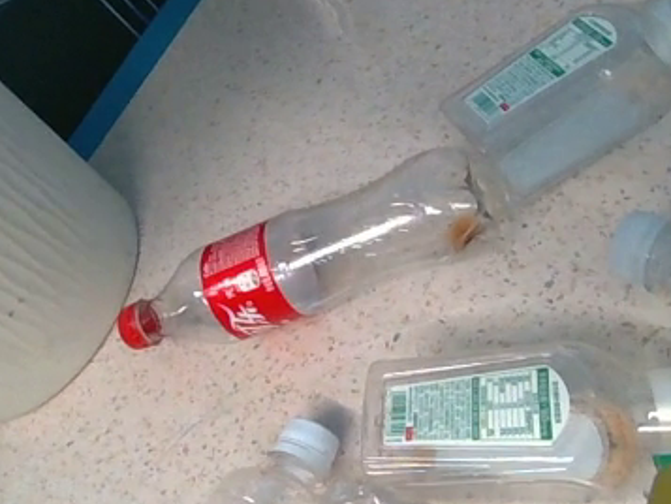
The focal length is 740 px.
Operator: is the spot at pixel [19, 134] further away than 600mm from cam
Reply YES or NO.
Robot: NO
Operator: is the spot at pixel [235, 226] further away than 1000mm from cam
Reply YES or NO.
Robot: NO
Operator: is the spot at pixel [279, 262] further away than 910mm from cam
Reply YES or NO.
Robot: NO
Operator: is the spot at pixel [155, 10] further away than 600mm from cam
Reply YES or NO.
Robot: YES
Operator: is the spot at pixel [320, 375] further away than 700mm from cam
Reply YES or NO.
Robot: NO
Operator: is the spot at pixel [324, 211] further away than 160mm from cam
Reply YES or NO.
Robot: YES
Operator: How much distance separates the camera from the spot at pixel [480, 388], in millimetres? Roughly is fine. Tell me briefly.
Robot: Its depth is about 309mm.
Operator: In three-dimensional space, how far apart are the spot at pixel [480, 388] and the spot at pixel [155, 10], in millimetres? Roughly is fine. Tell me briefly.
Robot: roughly 609mm
